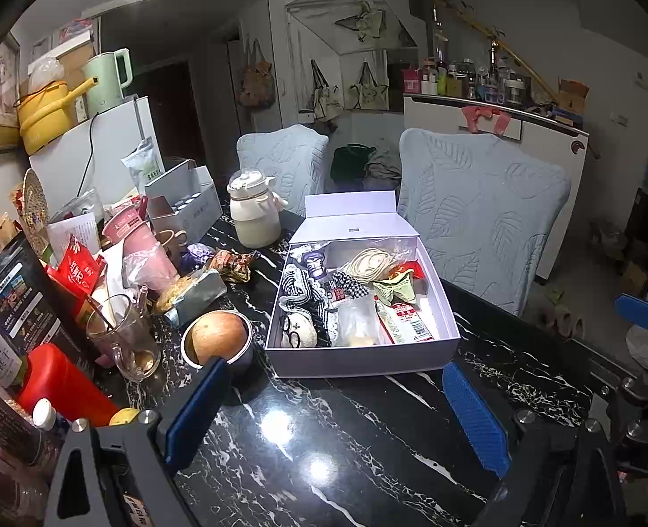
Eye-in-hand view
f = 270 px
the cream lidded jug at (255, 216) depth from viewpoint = 0.52 m
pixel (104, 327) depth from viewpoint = 0.30 m
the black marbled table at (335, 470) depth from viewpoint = 0.22 m
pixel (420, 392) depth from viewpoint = 0.28 m
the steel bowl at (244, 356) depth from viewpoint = 0.30 m
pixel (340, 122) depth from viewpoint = 2.14 m
